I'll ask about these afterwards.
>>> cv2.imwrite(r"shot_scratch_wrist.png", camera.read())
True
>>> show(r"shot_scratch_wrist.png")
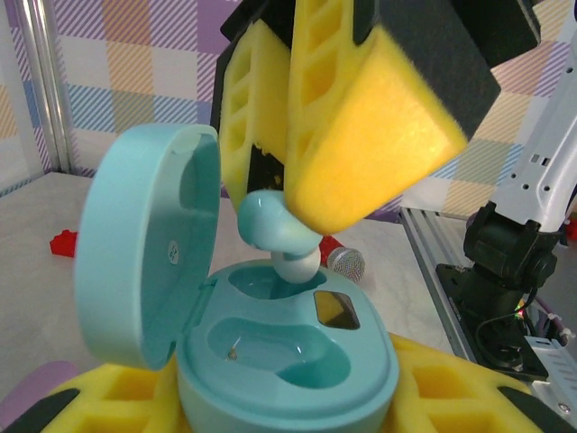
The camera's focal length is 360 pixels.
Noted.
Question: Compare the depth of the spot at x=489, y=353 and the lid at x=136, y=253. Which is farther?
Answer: The spot at x=489, y=353

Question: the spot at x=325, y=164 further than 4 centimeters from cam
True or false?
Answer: True

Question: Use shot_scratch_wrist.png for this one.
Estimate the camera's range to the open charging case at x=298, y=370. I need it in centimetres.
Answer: Roughly 6.3 centimeters

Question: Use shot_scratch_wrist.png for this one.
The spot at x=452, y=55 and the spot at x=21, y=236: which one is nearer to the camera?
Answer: The spot at x=452, y=55

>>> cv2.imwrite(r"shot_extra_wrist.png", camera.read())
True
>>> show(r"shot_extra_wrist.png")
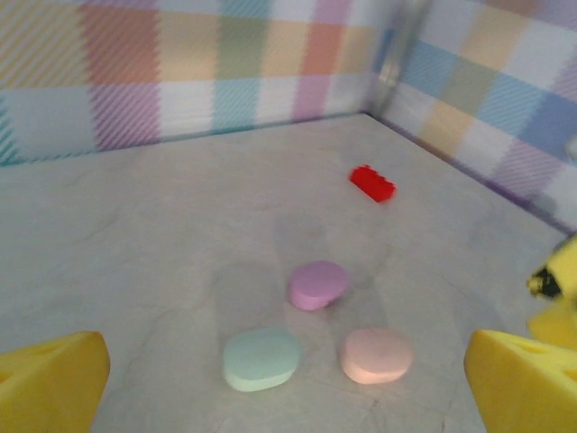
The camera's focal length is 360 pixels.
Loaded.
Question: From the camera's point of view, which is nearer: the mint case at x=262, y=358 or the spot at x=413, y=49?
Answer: The mint case at x=262, y=358

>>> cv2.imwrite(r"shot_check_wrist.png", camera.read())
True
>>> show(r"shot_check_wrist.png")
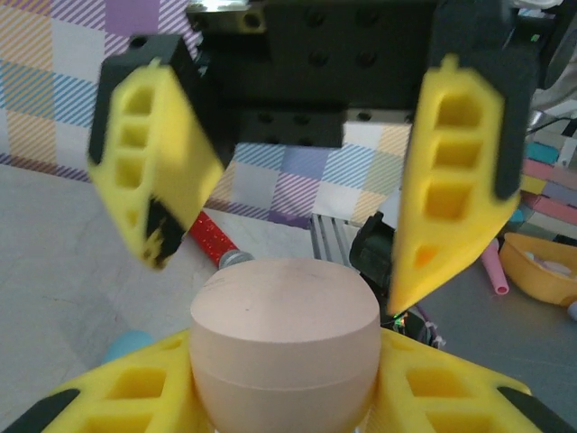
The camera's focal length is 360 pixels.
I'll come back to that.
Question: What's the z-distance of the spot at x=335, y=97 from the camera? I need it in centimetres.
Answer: Roughly 13.7 centimeters

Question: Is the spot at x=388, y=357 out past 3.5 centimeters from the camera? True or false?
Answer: True

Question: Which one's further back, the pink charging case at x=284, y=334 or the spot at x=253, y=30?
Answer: The spot at x=253, y=30

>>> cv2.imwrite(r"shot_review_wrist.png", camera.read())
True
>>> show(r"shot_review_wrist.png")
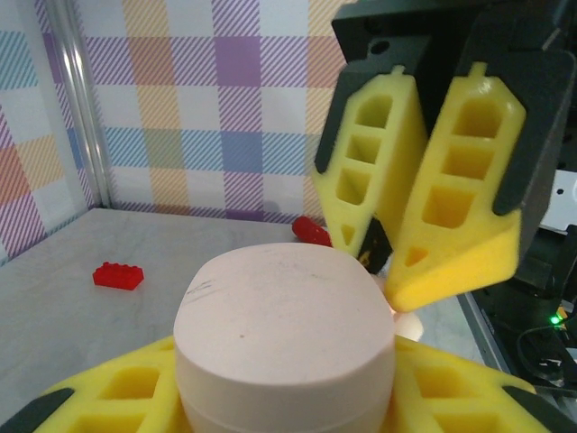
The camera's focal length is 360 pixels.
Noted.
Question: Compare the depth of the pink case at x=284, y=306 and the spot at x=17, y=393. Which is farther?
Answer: The spot at x=17, y=393

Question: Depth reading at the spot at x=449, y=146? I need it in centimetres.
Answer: Roughly 9.1 centimeters

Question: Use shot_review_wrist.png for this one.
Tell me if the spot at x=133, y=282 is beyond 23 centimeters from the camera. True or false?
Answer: True

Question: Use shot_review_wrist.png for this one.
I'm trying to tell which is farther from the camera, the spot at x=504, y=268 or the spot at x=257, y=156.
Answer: The spot at x=257, y=156

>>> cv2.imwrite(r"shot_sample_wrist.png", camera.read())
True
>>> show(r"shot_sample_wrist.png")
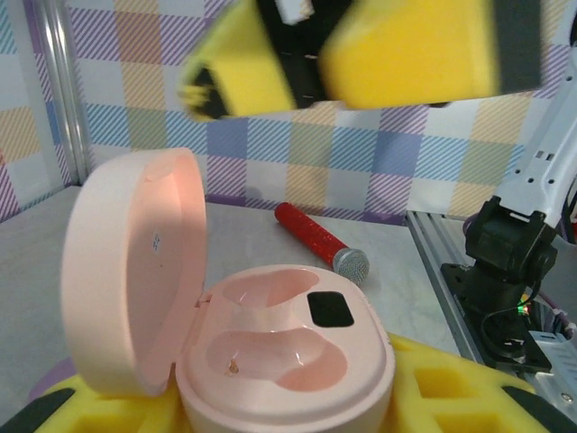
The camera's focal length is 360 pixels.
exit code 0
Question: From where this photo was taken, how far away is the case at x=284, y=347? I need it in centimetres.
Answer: Roughly 6.3 centimeters

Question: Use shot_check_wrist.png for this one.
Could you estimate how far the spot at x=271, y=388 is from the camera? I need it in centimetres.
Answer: Roughly 5.7 centimeters

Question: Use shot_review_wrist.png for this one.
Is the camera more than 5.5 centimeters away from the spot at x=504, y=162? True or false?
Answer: True

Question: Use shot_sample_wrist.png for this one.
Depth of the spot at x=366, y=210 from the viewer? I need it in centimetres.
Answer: Roughly 77.6 centimeters

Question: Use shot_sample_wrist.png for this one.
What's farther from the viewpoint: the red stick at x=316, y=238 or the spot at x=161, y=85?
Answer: The spot at x=161, y=85

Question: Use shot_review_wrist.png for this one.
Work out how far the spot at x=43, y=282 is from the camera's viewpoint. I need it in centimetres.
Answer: Roughly 52.7 centimeters

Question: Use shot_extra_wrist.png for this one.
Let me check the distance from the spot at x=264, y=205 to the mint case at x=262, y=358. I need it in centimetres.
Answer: Roughly 22.3 centimeters

